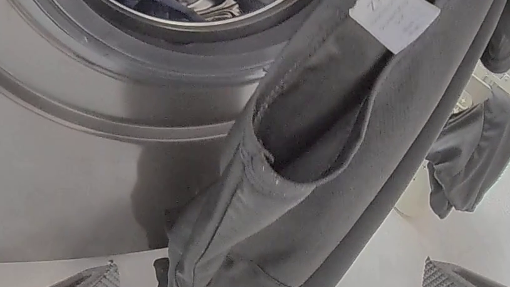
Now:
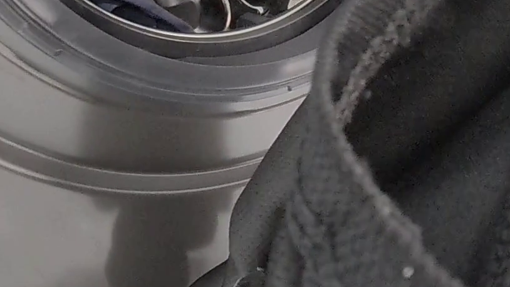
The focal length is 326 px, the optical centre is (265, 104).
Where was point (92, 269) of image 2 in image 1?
[126, 196]
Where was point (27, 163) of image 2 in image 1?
[86, 124]
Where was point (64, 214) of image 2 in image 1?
[109, 157]
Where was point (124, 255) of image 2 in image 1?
[150, 186]
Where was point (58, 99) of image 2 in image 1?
[107, 81]
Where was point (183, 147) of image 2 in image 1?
[192, 109]
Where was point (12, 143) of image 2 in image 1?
[75, 111]
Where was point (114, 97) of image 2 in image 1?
[146, 79]
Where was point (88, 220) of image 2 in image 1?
[126, 160]
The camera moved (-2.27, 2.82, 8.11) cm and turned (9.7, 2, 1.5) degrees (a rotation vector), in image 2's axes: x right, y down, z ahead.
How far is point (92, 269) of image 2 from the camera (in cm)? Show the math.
Same point in image 1: (126, 196)
Lens distortion: too large to triangulate
Depth ≈ 21.0 cm
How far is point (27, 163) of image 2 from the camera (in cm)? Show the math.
Same point in image 1: (86, 124)
Lens distortion: too large to triangulate
Depth ≈ 15.5 cm
